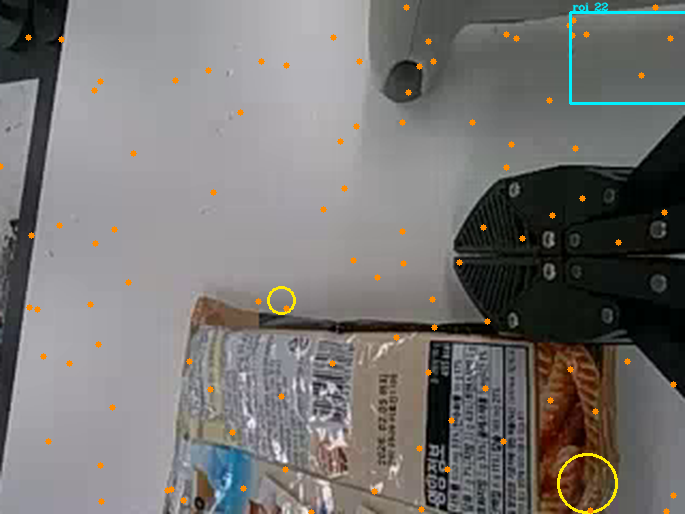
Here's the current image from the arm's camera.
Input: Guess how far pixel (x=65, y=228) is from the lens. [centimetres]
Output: 37.6 centimeters.
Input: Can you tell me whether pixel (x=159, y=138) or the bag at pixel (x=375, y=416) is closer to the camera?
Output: The bag at pixel (x=375, y=416).
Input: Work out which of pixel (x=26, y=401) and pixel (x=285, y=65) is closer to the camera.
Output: Pixel (x=285, y=65).
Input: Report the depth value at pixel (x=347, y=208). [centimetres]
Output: 24.3 centimeters.
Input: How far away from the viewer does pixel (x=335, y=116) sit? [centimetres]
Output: 25.0 centimeters.
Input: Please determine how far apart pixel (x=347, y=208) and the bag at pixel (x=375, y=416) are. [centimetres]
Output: 10.6 centimeters.
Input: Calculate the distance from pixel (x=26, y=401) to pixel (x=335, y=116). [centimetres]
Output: 36.6 centimeters.
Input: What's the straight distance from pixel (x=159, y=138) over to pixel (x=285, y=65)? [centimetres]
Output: 11.4 centimeters.
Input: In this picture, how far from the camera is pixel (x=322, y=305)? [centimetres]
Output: 24.6 centimeters.
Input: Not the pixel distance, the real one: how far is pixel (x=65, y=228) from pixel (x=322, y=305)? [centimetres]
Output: 26.3 centimeters.
